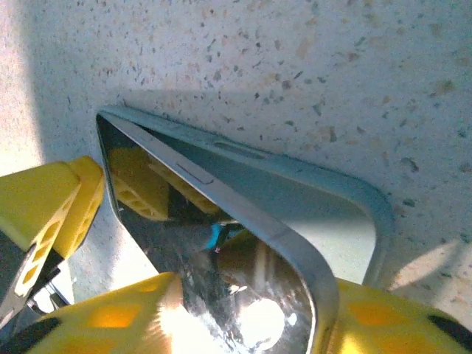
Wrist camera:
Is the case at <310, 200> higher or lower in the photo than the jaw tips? higher
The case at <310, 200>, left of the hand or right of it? right
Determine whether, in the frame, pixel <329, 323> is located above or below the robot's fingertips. below
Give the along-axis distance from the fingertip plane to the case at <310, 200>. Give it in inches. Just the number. 0.3
